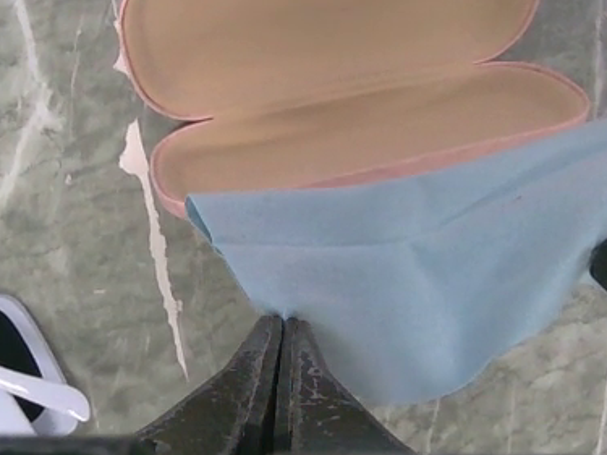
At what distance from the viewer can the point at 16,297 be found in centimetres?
23.9

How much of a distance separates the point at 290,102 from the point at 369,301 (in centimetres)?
12.6

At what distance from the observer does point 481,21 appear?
26.2cm

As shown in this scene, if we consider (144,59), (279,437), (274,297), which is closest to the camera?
(279,437)

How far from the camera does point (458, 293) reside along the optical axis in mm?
160

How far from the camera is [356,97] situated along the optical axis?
0.26 m

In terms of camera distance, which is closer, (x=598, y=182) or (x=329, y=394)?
(x=329, y=394)

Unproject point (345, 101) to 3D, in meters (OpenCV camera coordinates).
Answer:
(0.017, -0.051, 0.262)

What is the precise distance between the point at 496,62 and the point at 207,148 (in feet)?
0.41

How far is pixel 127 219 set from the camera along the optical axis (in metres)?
0.25

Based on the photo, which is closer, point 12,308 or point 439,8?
point 12,308

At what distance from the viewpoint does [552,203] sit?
6.29 inches

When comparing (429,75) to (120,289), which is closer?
(120,289)

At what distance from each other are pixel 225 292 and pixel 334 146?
7.1 cm

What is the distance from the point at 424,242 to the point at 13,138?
0.556ft

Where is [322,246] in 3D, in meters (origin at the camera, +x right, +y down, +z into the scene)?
(0.005, 0.005, 0.156)

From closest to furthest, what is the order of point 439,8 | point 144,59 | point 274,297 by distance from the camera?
point 274,297 < point 144,59 < point 439,8

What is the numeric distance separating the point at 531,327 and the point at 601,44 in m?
0.18

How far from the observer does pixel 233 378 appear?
102 millimetres

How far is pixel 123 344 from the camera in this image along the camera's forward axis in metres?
0.24

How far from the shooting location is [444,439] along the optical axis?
0.835ft

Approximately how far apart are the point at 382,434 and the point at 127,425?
0.18 m

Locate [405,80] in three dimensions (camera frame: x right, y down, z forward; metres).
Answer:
(0.042, -0.061, 0.265)
